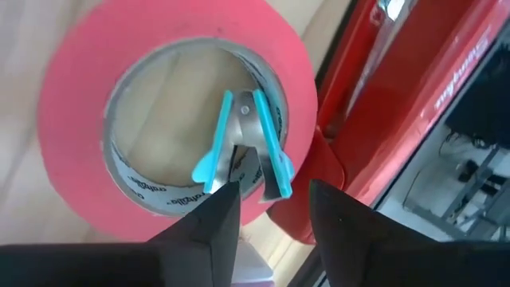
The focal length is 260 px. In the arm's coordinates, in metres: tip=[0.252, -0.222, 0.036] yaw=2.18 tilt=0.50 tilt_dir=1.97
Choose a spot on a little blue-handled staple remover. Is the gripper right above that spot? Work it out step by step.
Little blue-handled staple remover: at (245, 127)
Where the gripper would land: (272, 184)
Gap right in the picture ≈ -0.005 m
Gap up in the picture ≈ 0.021 m
Picture right, in the arm's axes = (cos(yaw), sin(yaw)) = (cos(2.18), sin(2.18)) = (-0.572, 0.820)
Picture up, in the arm's axes = (-sin(yaw), cos(yaw)) = (-0.820, -0.572)
Move = gap right * picture right + gap up * picture up = -0.005 * (-0.572, 0.820) + 0.021 * (-0.820, -0.572) = (-0.014, -0.016) m
Goal = tip + move = (0.252, -0.222) + (-0.014, -0.016) = (0.238, -0.238) m
Distance to move = sqrt((-0.014)^2 + (-0.016)^2) = 0.021 m
Lined up (within 0.02 m)? 0.021 >= 0.02, so no
